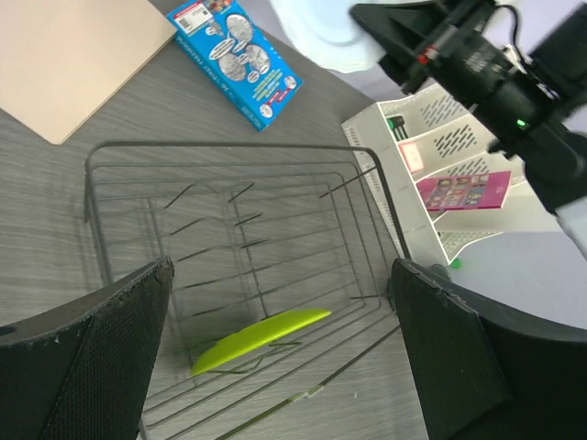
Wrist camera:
What is the depth value of pixel x=217, y=331? -> It's roughly 41.7 cm from the lens.
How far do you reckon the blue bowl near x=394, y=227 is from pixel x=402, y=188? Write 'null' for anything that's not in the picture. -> null
From this vantage point, how far off is the plate near x=261, y=338? Write 'null' for anything that's not in the picture. -> It's 29.7 cm away.
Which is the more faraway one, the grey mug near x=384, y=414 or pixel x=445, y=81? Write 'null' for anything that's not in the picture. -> null
